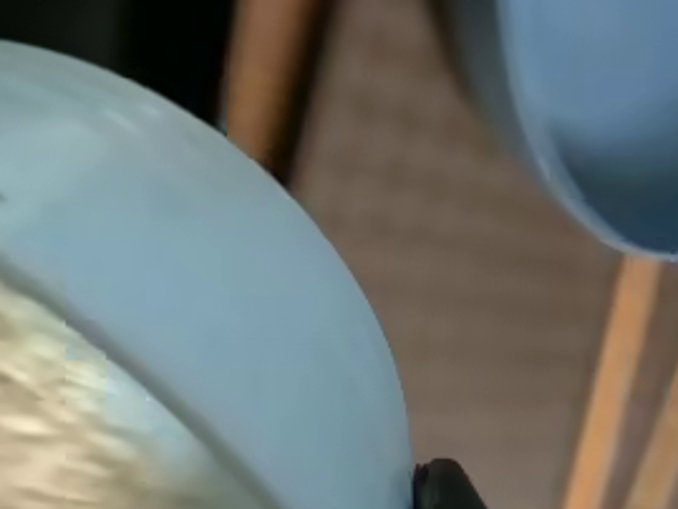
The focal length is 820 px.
Let me check the distance from the point at (349, 409) to the bowl located at (162, 283).
(a) 1.0 in
(b) 0.5 in
(a) 1.0 in

How far does the bowl located at (162, 283) lie from the point of view of this shot?
(a) 1.0 in
(b) 2.8 in
(c) 1.7 in
(d) 0.6 in
(b) 2.8 in

How far does the point at (583, 341) lie from the point of view of this shot?
(a) 12.8 in
(b) 31.1 in
(c) 19.9 in
(d) 8.2 in
(a) 12.8 in

Say how much deeper the point at (427, 260) sits than the point at (349, 409).
(a) 7.2 in
(b) 4.4 in
(a) 7.2 in

how far the point at (364, 16) from the point at (114, 235)
(a) 6.8 in
(b) 11.4 in
(a) 6.8 in

Quick one: depth of the point at (674, 502)?
(a) 4.0 in
(b) 8.0 in
(c) 30.9 in
(d) 15.7 in
(d) 15.7 in

Could you estimate how far the point at (364, 16) is from the camera?
(a) 1.9 in
(b) 9.0 in
(c) 5.4 in
(d) 3.2 in
(b) 9.0 in

Give me the depth of the point at (114, 235).
(a) 2.8 in
(b) 1.6 in
(a) 2.8 in

